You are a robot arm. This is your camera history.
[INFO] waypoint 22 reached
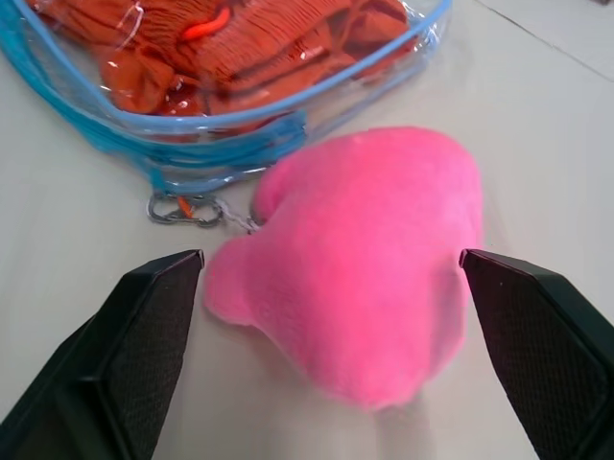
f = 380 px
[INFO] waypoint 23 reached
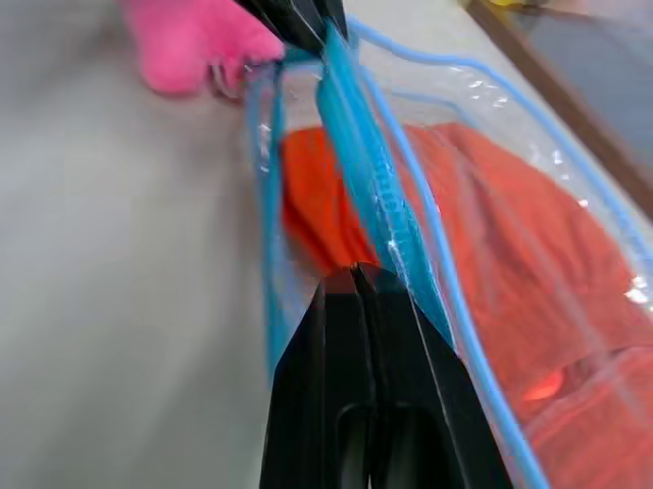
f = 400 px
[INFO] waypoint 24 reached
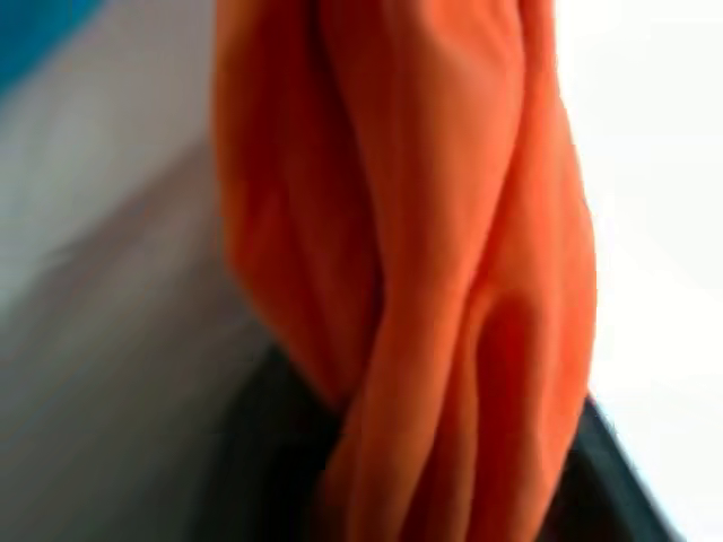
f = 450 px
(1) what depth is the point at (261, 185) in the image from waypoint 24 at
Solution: approximately 6 centimeters
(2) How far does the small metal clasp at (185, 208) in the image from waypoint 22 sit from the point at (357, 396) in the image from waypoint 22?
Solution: approximately 10 centimeters
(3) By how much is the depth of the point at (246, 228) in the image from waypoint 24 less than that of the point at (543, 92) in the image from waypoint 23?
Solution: 31 centimeters
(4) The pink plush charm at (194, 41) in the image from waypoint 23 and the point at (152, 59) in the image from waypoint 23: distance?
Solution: approximately 2 centimeters
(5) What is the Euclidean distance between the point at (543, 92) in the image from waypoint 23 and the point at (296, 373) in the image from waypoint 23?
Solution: approximately 41 centimeters
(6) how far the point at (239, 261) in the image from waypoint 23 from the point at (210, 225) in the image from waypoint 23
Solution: approximately 2 centimeters
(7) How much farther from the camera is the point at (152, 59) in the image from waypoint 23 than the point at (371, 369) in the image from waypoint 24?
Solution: 13 centimeters
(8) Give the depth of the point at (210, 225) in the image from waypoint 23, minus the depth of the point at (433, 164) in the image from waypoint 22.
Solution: 6 centimeters
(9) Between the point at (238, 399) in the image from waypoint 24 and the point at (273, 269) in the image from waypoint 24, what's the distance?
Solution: approximately 2 centimeters
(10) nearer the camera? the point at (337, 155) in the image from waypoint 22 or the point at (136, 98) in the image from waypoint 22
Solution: the point at (337, 155) in the image from waypoint 22
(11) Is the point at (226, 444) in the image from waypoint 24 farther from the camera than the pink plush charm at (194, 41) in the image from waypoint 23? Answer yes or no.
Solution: no
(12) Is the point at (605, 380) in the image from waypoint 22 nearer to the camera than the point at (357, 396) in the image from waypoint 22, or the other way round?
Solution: the point at (605, 380) in the image from waypoint 22
